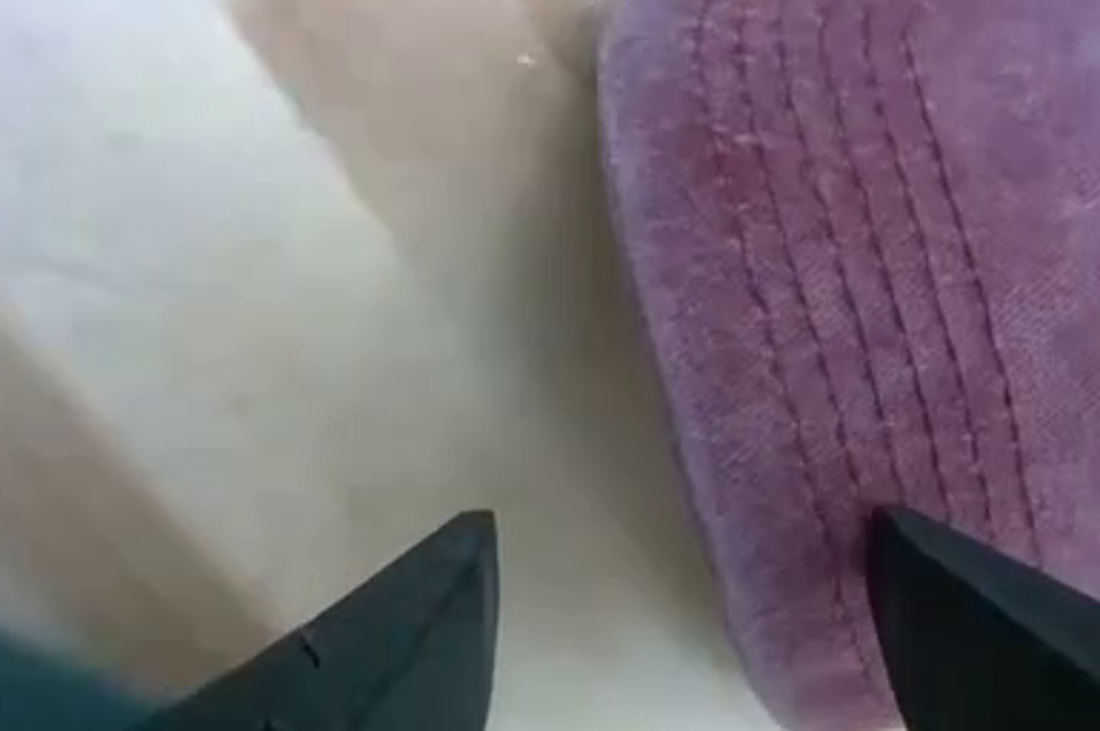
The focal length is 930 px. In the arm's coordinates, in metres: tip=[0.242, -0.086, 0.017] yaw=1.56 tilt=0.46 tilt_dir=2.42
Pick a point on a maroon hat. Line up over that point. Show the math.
Maroon hat: pixel (1067, 152)
Where the gripper would land: (621, 519)
Error right in the image ≈ 0.043 m
Error up in the image ≈ 0.048 m
Image right, in the arm's axes = (cos(yaw), sin(yaw)) = (cos(1.56), sin(1.56)) = (0.011, 1.000)
Image up, in the arm's axes = (-sin(yaw), cos(yaw)) = (-1.000, 0.011)
Move = error right × image right + error up × image up = 0.043 × (0.011, 1.000) + 0.048 × (-1.000, 0.011) = (-0.048, 0.044) m
Target = tip + move = (0.242, -0.086) + (-0.048, 0.044) = (0.194, -0.042) m
Distance to move = √((-0.048)² + 0.044²) = 0.065 m
Already lined up (within 0.02 m)? 0.065 ≥ 0.02, so no
